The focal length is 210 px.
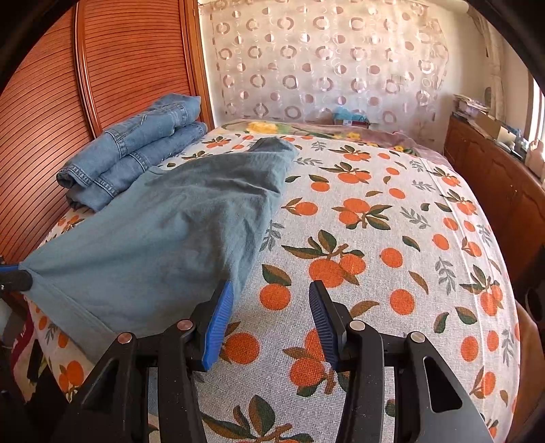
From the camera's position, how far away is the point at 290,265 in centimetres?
17.3

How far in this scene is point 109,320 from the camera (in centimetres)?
13.0

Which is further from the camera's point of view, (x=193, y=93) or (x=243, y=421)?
(x=193, y=93)

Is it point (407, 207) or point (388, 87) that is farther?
point (388, 87)

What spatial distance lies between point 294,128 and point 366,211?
1.25 m

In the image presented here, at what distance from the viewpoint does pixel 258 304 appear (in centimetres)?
15.0

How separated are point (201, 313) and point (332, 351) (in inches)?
2.25

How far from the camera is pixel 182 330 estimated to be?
76mm

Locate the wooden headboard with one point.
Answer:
(102, 68)

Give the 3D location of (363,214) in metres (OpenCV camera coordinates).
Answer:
(0.097, -0.022, 0.210)

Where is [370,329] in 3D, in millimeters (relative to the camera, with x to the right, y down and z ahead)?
(40, 37, 74)

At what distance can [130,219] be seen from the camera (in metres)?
0.21

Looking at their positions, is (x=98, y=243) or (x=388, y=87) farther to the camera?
(x=388, y=87)

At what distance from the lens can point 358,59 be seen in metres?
1.34

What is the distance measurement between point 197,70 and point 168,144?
1.24m

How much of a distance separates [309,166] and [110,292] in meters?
0.28

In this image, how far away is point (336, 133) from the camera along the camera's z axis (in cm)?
120.3

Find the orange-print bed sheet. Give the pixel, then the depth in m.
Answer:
[375,222], 0.201 m

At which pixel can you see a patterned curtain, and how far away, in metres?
(324, 68), 1.529 metres

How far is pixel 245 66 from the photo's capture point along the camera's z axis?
1711 mm
